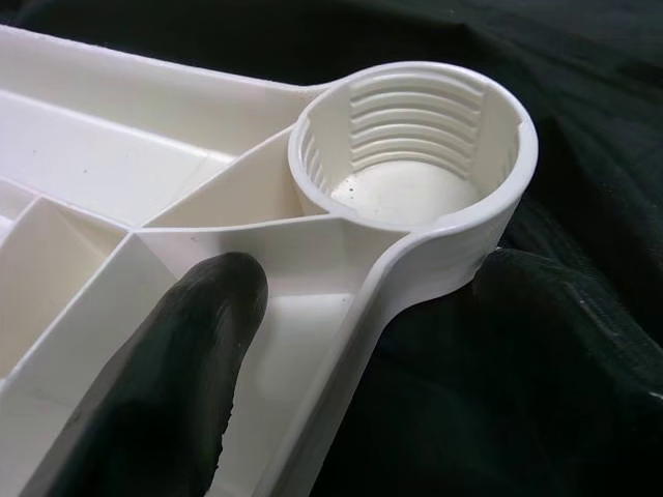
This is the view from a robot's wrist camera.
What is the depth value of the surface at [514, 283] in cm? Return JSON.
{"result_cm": 7.9}
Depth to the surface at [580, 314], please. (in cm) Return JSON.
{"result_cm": 6.4}
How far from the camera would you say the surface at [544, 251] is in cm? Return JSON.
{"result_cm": 11.0}
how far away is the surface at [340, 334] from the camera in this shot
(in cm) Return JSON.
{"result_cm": 7.6}
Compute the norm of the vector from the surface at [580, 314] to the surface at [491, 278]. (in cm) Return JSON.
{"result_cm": 2.1}
